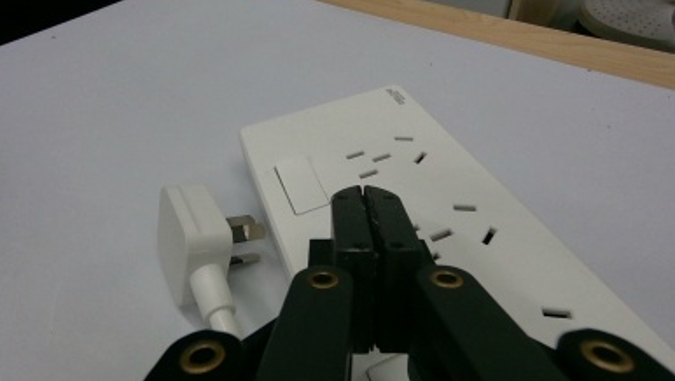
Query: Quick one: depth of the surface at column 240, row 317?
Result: About 13.7cm
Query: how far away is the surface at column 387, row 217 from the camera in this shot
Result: About 8.6cm
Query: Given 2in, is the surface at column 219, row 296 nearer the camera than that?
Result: No
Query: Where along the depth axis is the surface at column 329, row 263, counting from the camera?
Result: About 8.3cm
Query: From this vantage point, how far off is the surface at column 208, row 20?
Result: About 33.3cm
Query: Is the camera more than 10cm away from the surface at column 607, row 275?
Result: Yes
